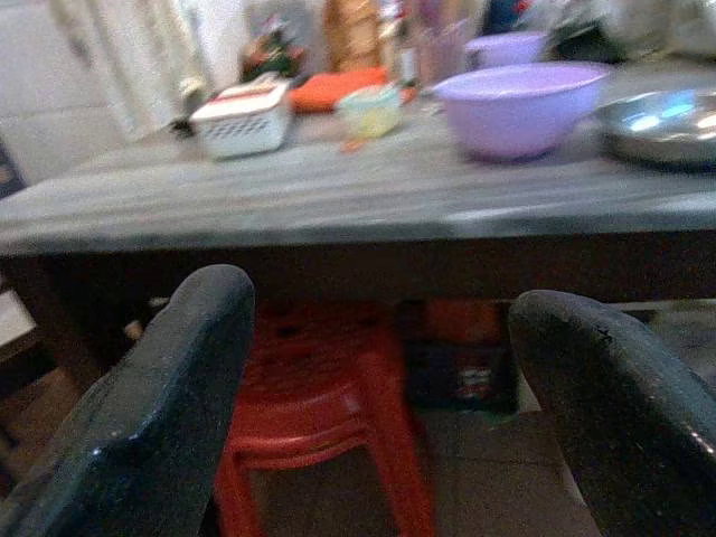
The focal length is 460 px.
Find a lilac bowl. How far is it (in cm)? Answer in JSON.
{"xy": [523, 118], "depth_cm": 35.6}
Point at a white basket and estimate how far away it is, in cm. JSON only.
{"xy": [247, 120], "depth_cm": 51.3}
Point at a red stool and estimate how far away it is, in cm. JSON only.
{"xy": [321, 386], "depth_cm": 56.2}
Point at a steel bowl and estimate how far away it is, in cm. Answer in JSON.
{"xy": [679, 114], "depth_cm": 39.9}
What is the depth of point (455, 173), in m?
0.396
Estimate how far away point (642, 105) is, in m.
0.409
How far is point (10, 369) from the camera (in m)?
0.756
